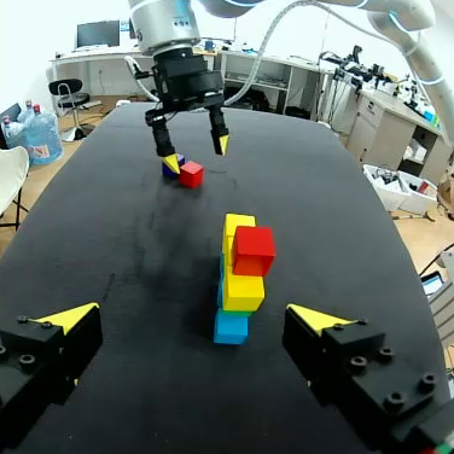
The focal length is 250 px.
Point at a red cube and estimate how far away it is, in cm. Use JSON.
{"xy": [254, 251], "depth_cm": 19.4}
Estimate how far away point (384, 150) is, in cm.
157.5
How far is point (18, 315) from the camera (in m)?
0.245
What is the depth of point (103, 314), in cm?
26.4
